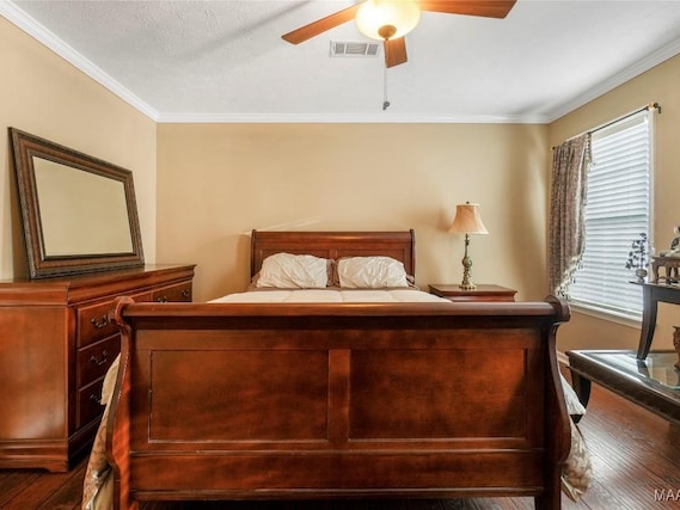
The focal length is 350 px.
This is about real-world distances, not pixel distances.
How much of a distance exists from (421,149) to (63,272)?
10.9 feet

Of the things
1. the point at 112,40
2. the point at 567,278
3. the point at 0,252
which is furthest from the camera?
the point at 567,278

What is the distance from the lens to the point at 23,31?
88.3 inches

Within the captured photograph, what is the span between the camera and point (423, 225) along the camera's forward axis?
384 centimetres

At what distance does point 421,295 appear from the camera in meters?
2.87

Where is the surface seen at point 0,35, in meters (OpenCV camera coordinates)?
(-1.98, -1.28, 2.10)

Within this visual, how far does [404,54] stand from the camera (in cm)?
206

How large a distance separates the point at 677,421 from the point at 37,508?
317 centimetres

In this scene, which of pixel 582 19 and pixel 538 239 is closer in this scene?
pixel 582 19

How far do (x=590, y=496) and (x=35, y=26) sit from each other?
13.5ft

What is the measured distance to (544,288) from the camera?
3866mm

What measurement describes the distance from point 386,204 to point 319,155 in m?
0.90

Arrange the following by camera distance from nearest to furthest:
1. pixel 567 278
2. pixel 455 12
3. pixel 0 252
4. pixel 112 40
1. pixel 455 12
2. pixel 0 252
3. pixel 112 40
4. pixel 567 278

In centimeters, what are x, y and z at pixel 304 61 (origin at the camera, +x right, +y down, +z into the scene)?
(-27, -147, 269)

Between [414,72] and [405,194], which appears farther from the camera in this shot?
[405,194]

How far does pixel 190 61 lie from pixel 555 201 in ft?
11.6

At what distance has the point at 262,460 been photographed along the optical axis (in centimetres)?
141

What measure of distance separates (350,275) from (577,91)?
268 centimetres

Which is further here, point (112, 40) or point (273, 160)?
point (273, 160)

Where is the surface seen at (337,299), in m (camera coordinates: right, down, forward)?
(-0.01, 0.33, 2.67)

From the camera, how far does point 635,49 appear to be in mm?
2462

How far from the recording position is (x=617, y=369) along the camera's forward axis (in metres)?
2.19

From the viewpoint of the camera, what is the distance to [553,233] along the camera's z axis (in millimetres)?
3510
